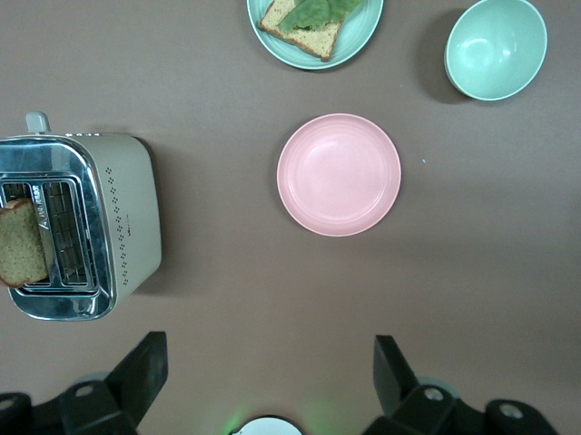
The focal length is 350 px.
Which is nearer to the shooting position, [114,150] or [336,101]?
[114,150]

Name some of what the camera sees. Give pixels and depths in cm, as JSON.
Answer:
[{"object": "pink plate", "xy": [339, 175], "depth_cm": 58.7}]

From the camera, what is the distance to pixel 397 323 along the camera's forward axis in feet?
2.12

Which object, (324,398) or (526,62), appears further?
(324,398)

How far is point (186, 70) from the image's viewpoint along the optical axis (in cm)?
55.9

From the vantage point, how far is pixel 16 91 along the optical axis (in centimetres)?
57.9

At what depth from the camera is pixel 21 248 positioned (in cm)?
43.4

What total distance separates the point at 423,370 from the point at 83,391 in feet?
2.24

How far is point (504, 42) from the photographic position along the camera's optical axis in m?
0.51

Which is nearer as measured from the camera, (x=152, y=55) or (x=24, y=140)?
(x=24, y=140)

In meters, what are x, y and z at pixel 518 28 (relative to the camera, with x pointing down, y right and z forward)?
(-0.273, 0.319, 0.493)

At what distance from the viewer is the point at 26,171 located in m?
0.43

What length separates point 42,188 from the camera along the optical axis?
0.43m

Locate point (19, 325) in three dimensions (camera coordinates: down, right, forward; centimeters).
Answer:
(20.6, -53.9, 68.7)

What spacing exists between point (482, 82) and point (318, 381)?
1.962 ft

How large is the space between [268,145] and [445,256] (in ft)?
1.18

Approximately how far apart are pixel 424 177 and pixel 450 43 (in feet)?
0.65

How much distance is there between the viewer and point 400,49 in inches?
21.12
